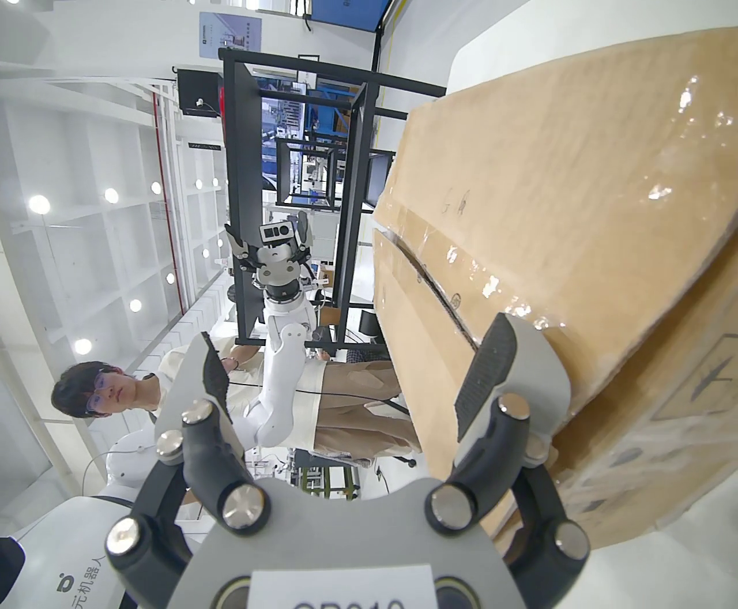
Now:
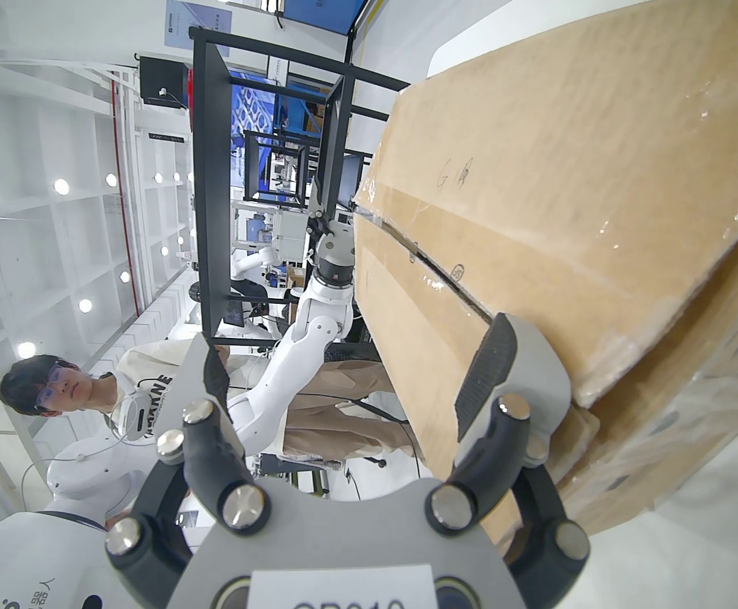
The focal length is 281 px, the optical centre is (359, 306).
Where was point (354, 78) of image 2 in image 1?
[377, 84]
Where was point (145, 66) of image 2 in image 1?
[182, 78]
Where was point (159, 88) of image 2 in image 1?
[197, 99]
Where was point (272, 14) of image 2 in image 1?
[300, 17]
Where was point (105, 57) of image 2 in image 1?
[145, 72]
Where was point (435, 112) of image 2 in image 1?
[439, 136]
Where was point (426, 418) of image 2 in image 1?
[430, 429]
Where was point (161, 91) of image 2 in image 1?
[198, 102]
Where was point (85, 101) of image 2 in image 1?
[129, 114]
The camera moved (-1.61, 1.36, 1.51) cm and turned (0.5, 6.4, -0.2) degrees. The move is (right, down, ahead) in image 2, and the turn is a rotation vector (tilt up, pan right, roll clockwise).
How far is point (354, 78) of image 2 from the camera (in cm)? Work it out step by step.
Match in image 1: (377, 84)
Lens distortion: too large to triangulate
Depth by eye ≈ 64.9 cm
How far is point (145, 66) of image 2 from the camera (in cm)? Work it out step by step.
Match in image 1: (182, 78)
Lens distortion: too large to triangulate
Depth by eye ≈ 324.1 cm
